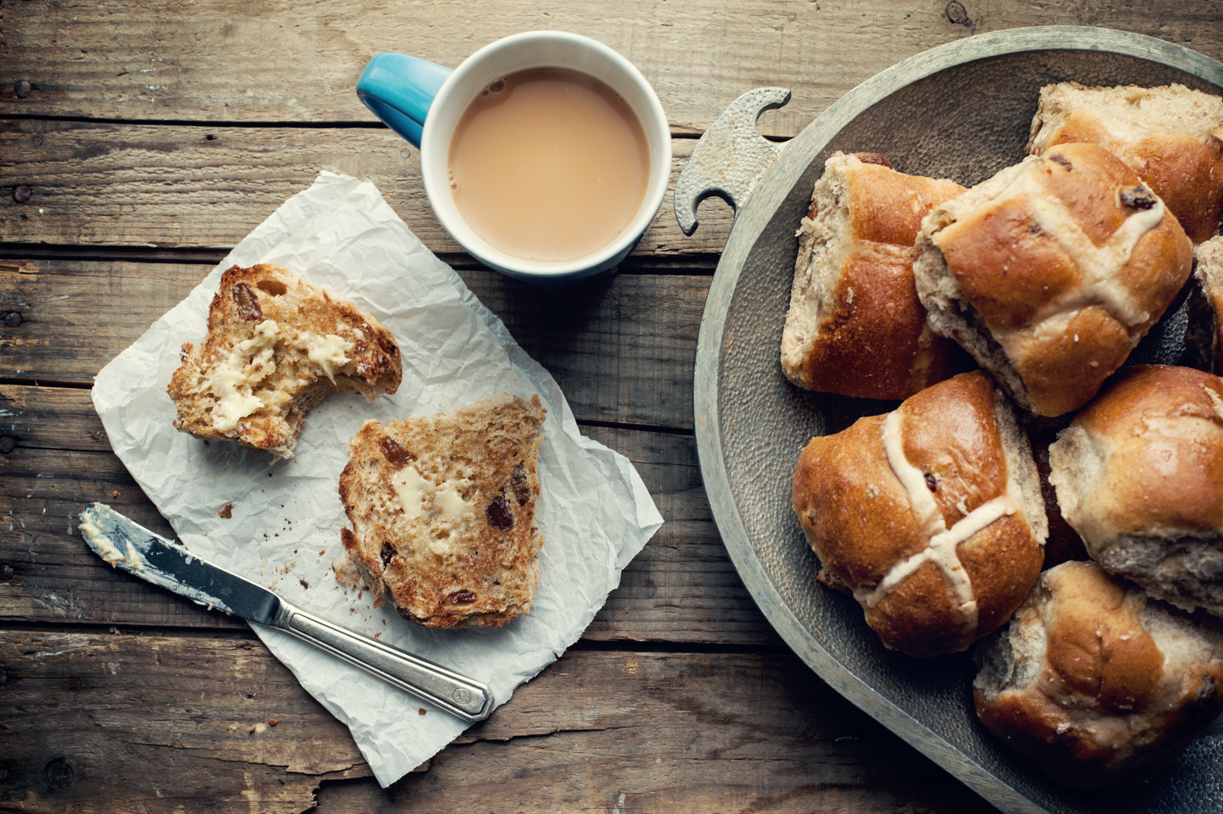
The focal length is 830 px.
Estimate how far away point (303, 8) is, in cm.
35.1
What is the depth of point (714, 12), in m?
0.348
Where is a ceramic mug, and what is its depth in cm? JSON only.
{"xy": [450, 94], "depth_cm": 28.0}
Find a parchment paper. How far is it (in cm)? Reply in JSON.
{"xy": [308, 481], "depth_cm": 34.5}
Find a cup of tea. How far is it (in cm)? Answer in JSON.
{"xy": [533, 151], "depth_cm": 29.9}
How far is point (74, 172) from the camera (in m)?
0.356
